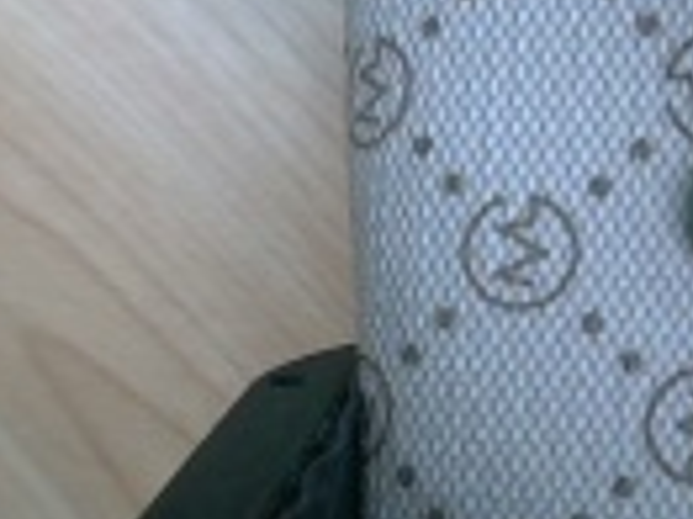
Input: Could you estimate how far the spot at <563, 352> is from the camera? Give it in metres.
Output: Looks like 0.081 m.
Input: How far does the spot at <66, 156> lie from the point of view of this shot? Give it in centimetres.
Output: 18.4 cm or so.
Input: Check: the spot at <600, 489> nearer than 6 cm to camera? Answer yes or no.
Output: No.
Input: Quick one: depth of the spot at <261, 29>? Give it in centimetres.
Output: It's about 18.7 cm away.
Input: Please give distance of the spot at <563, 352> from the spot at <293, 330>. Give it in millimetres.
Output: That's roughly 103 mm.
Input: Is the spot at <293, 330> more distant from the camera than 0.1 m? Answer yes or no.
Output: Yes.
